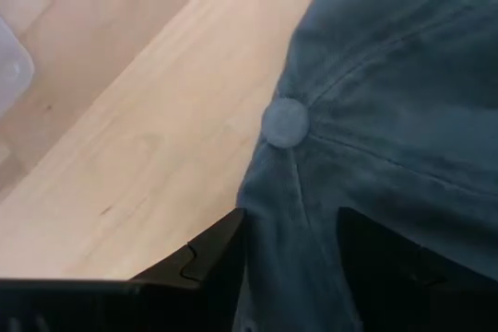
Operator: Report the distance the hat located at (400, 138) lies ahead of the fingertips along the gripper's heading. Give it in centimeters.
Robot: approximately 0.9 centimeters
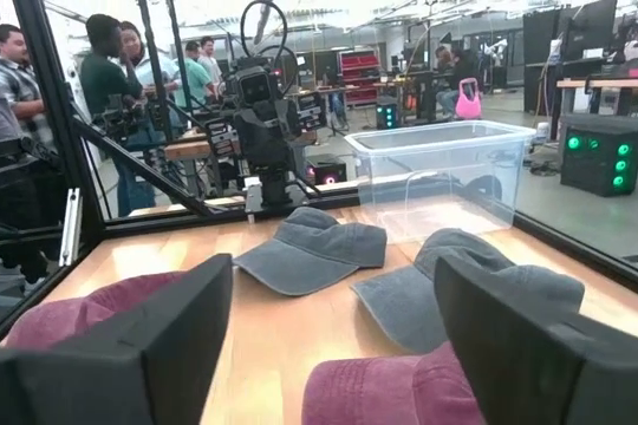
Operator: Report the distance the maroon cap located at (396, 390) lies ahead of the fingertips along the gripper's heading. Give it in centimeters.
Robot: approximately 10.6 centimeters
